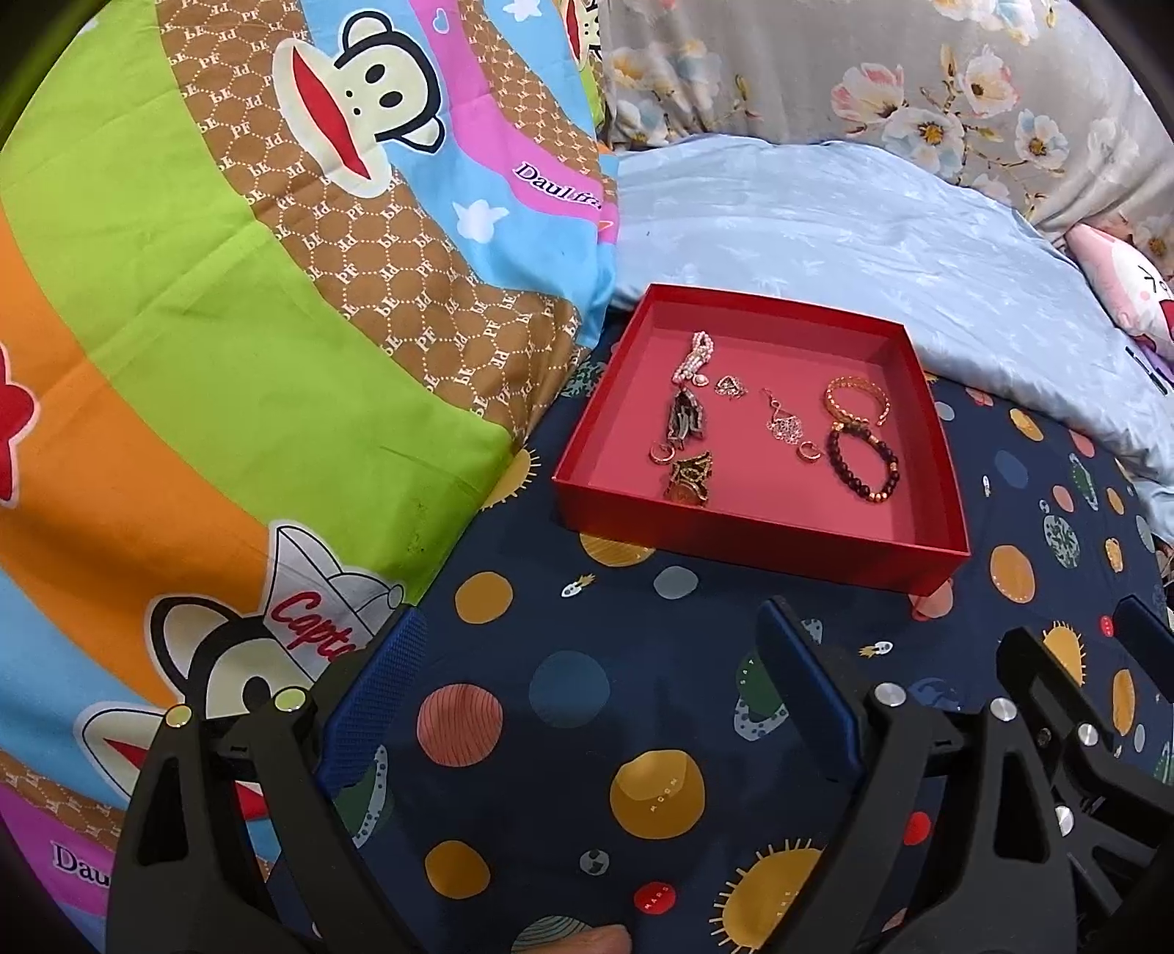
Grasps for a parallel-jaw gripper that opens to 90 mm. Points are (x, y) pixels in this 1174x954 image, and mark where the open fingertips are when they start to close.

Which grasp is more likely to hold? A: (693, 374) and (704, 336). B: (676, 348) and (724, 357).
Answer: B

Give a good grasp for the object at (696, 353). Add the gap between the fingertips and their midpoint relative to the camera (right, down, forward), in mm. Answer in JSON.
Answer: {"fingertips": [[677, 356], [717, 366]], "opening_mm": 36, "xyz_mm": [93, -98, 367]}

